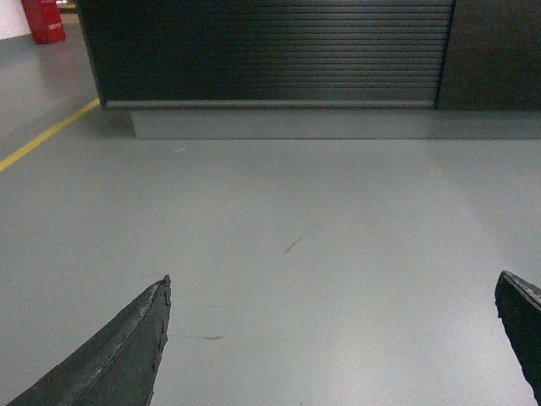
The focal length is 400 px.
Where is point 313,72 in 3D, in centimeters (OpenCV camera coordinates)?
(16.6, -50.1, 151.0)

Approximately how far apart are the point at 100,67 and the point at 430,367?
4.997ft

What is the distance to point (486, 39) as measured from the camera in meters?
1.38

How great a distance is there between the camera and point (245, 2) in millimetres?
1405

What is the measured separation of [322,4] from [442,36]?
1.488 ft

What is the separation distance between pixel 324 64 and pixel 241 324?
104.1 cm

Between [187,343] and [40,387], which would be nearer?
[40,387]

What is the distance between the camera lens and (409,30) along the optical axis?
1.40 m

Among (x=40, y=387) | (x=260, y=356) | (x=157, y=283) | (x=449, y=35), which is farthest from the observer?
(x=449, y=35)

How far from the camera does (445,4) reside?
1.35 metres

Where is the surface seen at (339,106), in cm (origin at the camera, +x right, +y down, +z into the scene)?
(27.5, -38.7, 156.7)

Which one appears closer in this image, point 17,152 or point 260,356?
point 260,356

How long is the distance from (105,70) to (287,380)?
1367 millimetres

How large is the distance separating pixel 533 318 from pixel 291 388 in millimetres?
729

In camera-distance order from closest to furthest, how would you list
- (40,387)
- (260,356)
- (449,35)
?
(40,387), (260,356), (449,35)

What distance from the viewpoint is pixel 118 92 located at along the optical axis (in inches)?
63.54

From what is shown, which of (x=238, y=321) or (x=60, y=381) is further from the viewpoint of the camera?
(x=238, y=321)

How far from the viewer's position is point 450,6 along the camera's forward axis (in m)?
1.35

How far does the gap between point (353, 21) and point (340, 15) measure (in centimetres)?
5.5

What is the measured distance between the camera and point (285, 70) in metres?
1.51

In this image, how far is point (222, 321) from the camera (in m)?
0.88

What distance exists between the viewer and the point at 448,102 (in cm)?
151.1

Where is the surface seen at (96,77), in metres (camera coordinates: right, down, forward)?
(-0.673, -0.487, 1.565)
